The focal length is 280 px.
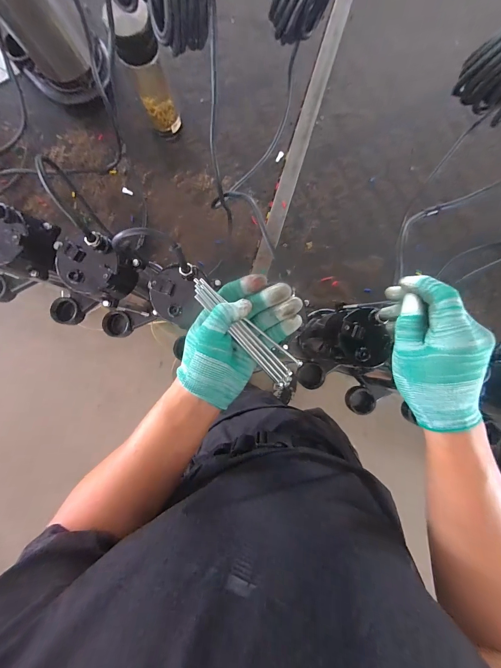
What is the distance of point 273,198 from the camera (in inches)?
24.40

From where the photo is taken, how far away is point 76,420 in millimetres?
1982

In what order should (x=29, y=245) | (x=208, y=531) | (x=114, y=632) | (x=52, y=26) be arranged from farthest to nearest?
(x=52, y=26) > (x=29, y=245) > (x=208, y=531) > (x=114, y=632)

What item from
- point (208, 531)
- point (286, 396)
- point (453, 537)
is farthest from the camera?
point (286, 396)

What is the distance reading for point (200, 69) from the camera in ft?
1.936

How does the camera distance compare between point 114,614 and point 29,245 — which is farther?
point 29,245

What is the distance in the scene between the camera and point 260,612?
0.175 m

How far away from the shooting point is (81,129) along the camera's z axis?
605mm

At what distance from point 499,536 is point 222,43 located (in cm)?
94.4

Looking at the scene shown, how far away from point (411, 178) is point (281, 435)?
63.6 cm

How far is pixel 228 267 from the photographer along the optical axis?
2.016 ft

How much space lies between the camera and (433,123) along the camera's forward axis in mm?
599

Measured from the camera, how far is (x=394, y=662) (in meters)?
0.168

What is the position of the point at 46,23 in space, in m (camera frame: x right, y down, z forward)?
(-0.349, -0.531, 0.476)

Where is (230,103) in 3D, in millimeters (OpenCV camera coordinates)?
(-46, -531, 643)

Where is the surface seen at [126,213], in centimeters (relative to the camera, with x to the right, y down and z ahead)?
(-26.6, -26.0, 59.9)

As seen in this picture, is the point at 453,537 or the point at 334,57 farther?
the point at 334,57

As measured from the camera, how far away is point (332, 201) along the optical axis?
619mm

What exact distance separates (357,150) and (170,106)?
0.405 m

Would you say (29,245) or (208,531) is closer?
(208,531)

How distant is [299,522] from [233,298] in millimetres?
242

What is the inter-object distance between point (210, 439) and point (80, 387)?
1.920 m

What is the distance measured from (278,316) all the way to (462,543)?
0.291 meters
